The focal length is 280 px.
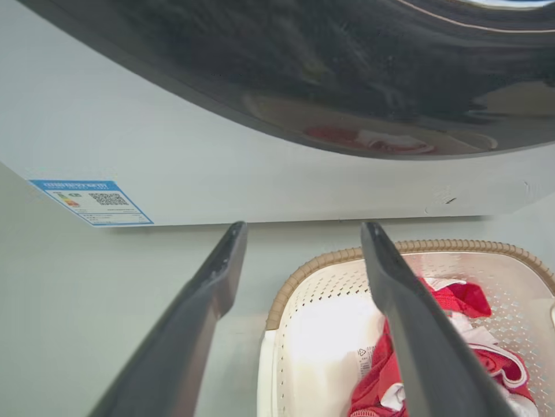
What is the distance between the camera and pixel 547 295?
0.228m

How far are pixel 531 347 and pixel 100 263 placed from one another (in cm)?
47.5

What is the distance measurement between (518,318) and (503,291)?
0.094 ft

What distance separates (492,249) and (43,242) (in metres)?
0.498

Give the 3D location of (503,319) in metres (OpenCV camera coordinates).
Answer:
(0.235, 0.115, 0.264)

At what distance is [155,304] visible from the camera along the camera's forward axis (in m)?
0.339

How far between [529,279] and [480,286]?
0.050m

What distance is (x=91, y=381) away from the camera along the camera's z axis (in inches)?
11.58

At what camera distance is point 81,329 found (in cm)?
31.9

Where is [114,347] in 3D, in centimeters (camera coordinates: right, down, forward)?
(-17.8, 15.2, 31.2)

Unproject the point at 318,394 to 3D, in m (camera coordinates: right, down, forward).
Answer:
(0.042, 0.190, 0.276)

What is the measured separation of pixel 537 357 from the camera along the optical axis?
0.754 ft

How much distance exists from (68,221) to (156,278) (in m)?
0.132

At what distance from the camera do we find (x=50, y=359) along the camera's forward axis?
0.993ft

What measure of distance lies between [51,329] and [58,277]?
5.8 centimetres

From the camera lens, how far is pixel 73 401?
28.7 centimetres

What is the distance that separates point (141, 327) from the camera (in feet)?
1.067

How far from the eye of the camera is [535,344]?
23.4 cm
